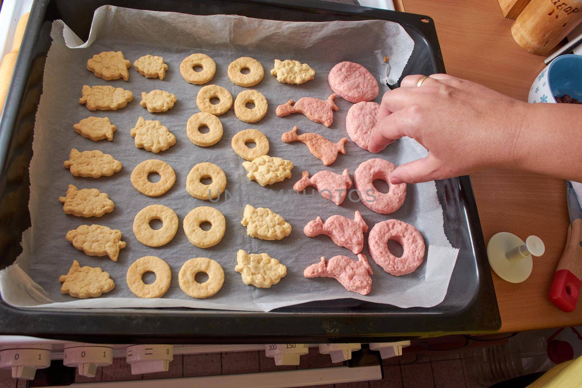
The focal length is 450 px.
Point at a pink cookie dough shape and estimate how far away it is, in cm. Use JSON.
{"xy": [345, 272], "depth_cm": 43.3}
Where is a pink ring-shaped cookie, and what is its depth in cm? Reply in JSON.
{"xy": [403, 239], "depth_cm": 45.8}
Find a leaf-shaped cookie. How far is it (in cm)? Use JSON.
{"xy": [86, 282], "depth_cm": 39.0}
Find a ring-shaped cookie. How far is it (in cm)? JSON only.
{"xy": [371, 191], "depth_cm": 47.4}
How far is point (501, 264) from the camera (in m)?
0.435
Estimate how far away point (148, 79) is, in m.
0.499
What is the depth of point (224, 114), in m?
0.500
